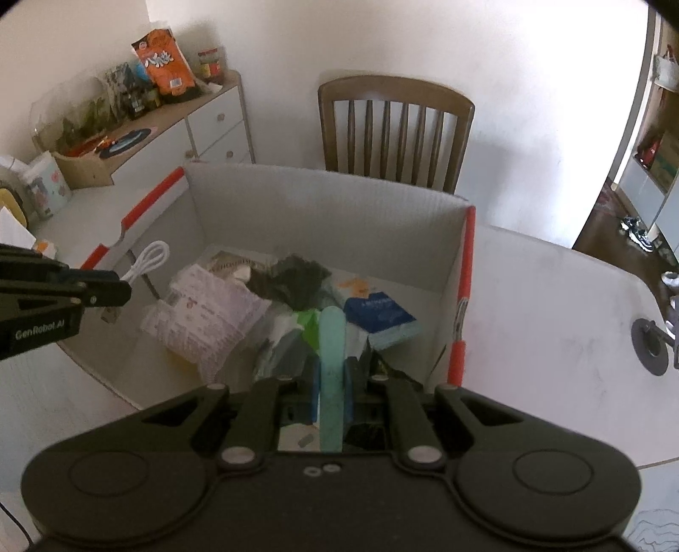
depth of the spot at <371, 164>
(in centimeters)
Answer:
about 97.3 centimeters
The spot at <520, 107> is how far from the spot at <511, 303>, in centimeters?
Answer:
about 78.8 centimeters
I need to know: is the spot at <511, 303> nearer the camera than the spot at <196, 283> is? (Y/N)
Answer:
N
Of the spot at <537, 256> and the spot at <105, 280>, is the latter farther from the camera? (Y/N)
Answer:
N
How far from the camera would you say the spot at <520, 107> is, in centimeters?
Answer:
about 69.9 centimeters
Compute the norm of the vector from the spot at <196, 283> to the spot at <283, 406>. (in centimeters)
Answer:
about 14.2 centimeters
